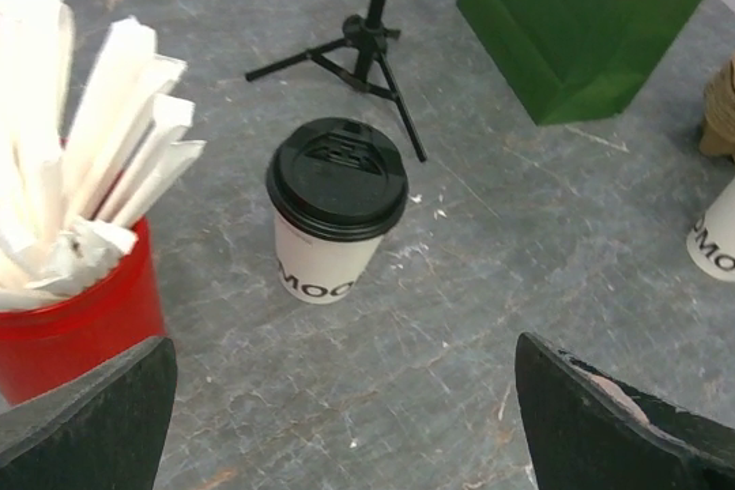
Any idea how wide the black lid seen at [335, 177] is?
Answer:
0.085 m.
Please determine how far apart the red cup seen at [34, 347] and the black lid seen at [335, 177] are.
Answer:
0.189 m.
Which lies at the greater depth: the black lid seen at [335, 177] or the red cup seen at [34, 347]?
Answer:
The black lid.
